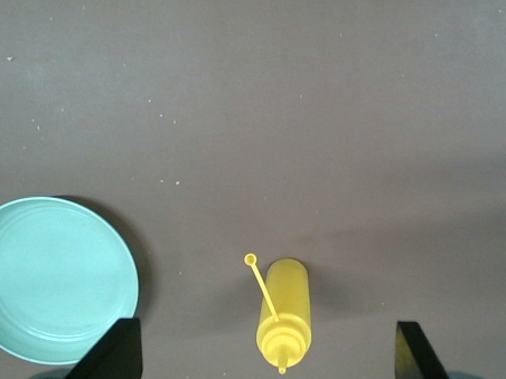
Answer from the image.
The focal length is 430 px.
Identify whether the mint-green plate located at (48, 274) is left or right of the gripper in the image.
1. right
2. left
2. left
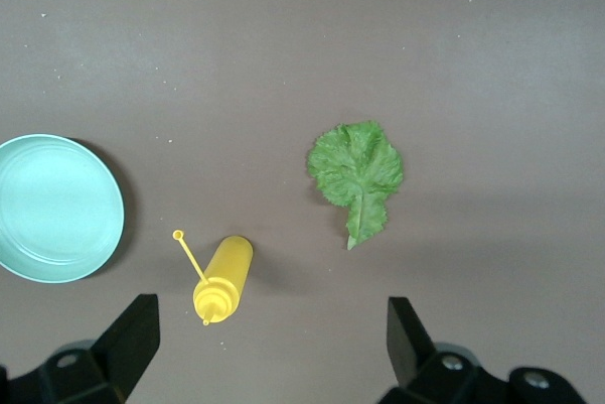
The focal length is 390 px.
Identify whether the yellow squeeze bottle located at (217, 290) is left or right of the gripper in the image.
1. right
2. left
2. left
